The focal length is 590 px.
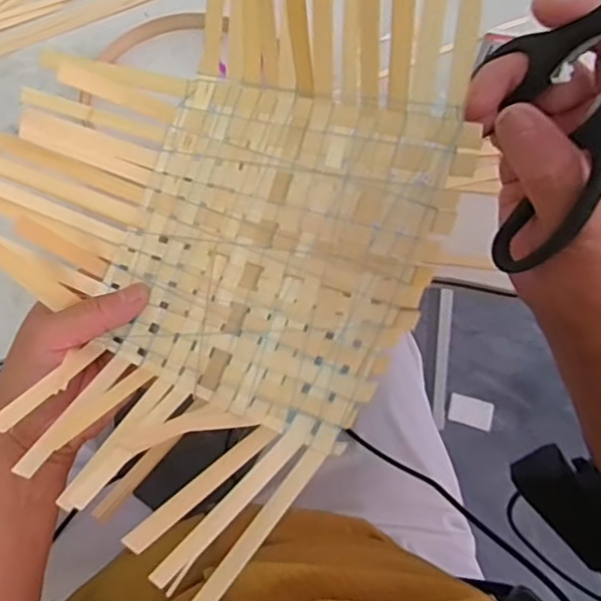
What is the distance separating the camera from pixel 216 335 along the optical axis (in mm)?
313

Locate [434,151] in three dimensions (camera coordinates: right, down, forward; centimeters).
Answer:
(5.9, -6.9, 28.6)

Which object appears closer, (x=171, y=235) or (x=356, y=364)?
(x=356, y=364)

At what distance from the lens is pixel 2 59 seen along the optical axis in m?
0.50

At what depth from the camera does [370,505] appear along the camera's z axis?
1.810ft

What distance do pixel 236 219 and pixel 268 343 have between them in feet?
0.23

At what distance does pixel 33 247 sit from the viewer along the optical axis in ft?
1.01

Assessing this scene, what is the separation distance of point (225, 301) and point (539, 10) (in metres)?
0.19

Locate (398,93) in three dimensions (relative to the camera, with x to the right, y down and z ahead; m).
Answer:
(0.043, -0.098, 0.289)

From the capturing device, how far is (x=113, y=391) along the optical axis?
30.0 centimetres

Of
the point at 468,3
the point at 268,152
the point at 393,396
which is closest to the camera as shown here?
the point at 468,3

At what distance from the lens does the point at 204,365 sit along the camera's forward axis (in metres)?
0.31

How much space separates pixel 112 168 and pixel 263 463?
0.18 metres

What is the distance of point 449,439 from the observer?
3.710ft

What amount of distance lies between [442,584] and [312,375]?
140mm

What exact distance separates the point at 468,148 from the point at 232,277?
5.11 inches

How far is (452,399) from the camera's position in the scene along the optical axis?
115.1 cm

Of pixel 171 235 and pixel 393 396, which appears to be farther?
pixel 393 396

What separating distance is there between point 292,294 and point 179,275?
0.218 feet

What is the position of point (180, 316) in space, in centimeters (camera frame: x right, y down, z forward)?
(-6.8, 0.9, 31.9)

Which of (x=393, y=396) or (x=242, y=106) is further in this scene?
(x=393, y=396)

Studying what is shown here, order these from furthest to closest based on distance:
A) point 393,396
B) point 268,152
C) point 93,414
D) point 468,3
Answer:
point 393,396 → point 268,152 → point 93,414 → point 468,3

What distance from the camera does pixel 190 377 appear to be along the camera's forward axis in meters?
0.31
